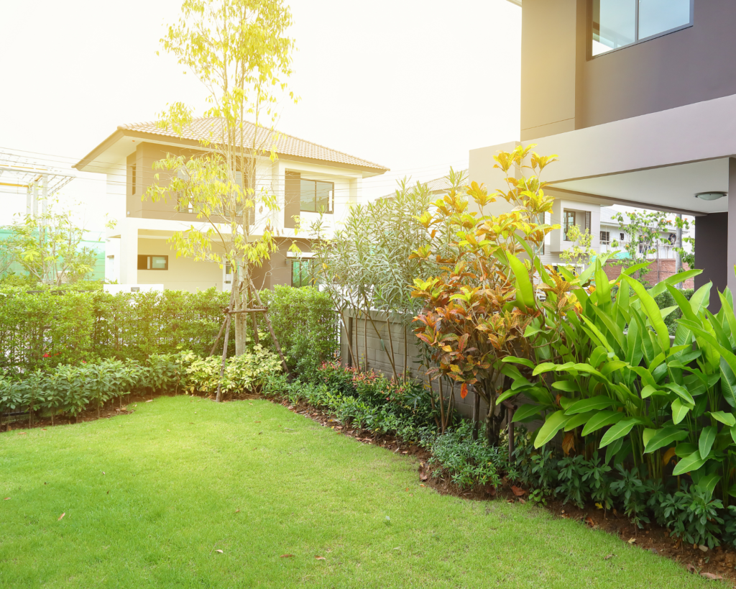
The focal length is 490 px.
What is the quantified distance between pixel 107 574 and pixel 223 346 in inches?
208

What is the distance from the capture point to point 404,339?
5824 mm

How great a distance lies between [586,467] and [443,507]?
3.63 ft

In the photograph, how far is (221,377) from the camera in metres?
7.19

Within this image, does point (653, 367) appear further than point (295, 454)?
No

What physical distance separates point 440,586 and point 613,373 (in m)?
1.83

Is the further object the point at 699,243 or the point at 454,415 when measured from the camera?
the point at 699,243

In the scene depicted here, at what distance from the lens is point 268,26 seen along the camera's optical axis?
7.80 m

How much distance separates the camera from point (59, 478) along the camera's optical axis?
4176 mm

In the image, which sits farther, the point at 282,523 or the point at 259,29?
the point at 259,29

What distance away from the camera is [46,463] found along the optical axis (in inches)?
178

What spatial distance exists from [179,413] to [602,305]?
5.20 metres

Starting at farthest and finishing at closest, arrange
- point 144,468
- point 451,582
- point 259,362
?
point 259,362 > point 144,468 > point 451,582

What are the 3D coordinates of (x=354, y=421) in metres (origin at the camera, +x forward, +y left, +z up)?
(5.56, 0.15, -1.46)

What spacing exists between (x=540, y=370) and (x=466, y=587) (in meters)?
1.49

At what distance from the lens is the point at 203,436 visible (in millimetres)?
5387

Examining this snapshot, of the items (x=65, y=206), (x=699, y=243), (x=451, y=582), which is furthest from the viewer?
(x=65, y=206)

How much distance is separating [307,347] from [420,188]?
122 inches

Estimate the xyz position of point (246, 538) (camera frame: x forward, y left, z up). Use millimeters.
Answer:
(3260, 813, -1636)

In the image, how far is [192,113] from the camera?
26.9ft

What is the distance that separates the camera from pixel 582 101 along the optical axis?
667cm

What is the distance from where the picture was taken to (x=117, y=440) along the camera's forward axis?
17.2 ft

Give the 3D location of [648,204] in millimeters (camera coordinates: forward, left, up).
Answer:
(9297, -5375, 1721)
